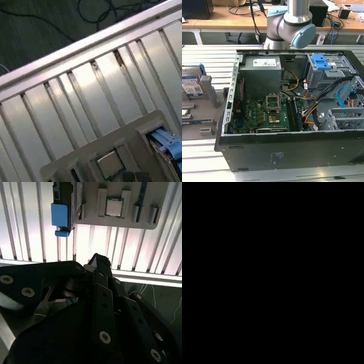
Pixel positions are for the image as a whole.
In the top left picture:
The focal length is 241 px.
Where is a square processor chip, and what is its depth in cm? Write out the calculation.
Position in the image: (107, 165)
Edges: (100, 169), (120, 159)
Apparent size = √((120 − 100)² + (169 − 159)²) = 22 px
Real size ≈ 3.2 cm
Distance from the camera = focal length × real size / apparent size = 241 × 3.2 / 22 = 35.1 cm
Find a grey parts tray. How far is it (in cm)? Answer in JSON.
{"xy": [126, 142], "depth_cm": 36.7}
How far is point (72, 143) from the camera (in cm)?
37.6
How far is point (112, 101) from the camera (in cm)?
38.1
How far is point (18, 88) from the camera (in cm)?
37.3
